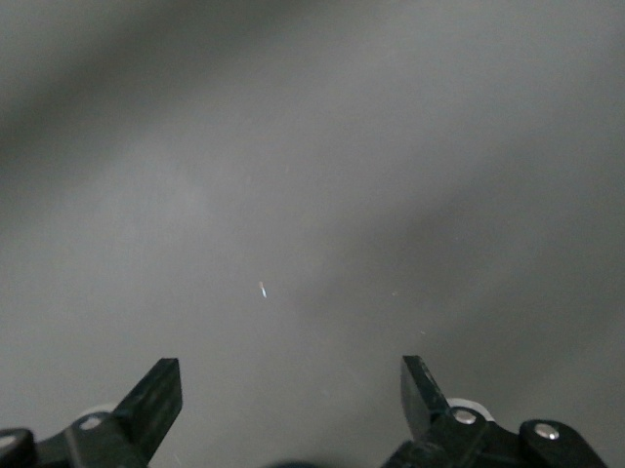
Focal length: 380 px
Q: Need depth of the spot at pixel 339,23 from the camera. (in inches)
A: That's 17.3 in.
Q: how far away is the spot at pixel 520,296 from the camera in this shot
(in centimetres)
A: It's about 50.0 cm away.
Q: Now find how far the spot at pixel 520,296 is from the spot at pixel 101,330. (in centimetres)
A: Roughly 53.2 cm in a straight line.
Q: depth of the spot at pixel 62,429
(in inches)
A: About 17.9 in.
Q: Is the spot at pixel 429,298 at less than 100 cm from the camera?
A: yes
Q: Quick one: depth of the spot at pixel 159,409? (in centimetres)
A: 13.2 cm.
